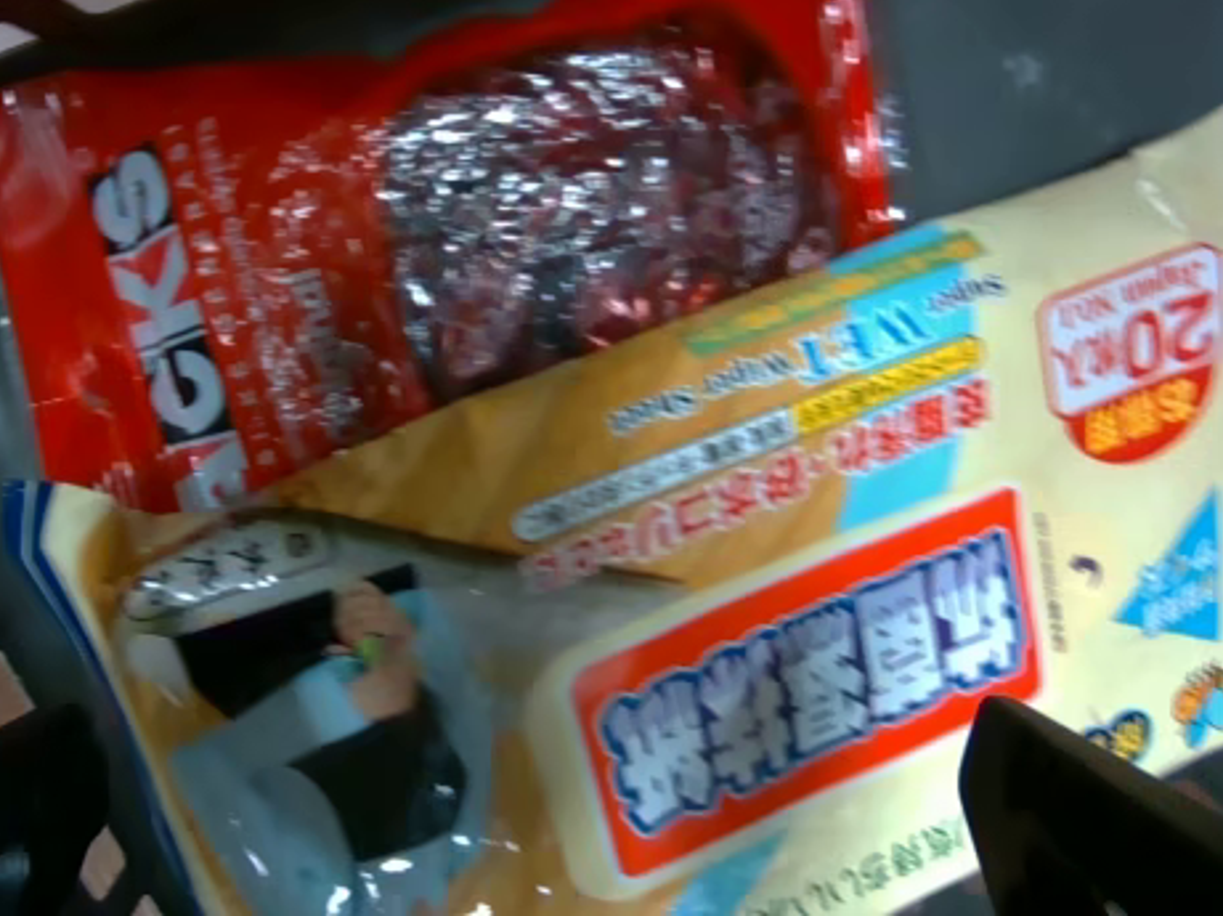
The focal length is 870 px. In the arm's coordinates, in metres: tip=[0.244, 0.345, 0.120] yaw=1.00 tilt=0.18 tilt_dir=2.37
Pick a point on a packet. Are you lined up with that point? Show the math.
Packet: pixel (595, 651)
Where the gripper would land: (521, 614)
Offset right in the image ≈ 0.012 m
Offset up in the image ≈ -0.007 m
Image right, in the arm's axes = (cos(yaw), sin(yaw)) = (cos(1.00), sin(1.00)) = (0.540, 0.841)
Image up, in the arm's axes = (-sin(yaw), cos(yaw)) = (-0.841, 0.540)
Move = offset right · image right + offset up · image up = 0.012 · (0.540, 0.841) + (-0.007) · (-0.841, 0.540) = (0.012, 0.006) m
Goal = tip + move = (0.244, 0.345) + (0.012, 0.006) = (0.256, 0.351) m
Length of the move = √(0.012² + 0.006²) = 0.013 m
Lined up (within 0.02 m)? 0.013 < 0.02, so yes
